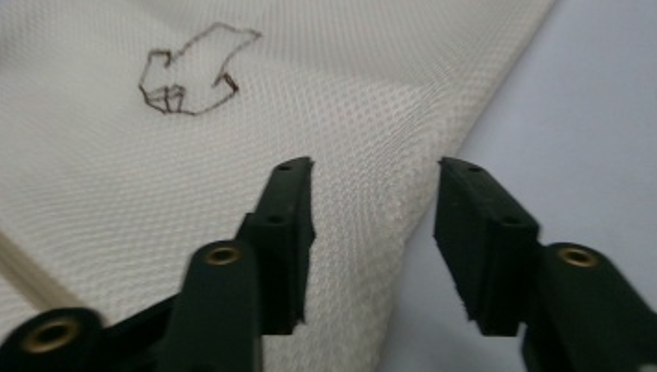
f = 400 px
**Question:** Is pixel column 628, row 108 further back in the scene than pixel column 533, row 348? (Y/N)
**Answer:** Y

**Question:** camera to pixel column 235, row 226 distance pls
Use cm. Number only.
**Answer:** 14

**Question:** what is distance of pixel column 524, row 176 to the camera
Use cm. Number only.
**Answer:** 15

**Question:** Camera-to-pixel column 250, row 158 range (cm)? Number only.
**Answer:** 17

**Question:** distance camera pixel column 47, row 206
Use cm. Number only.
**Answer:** 17

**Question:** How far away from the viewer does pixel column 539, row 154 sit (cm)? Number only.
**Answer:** 15

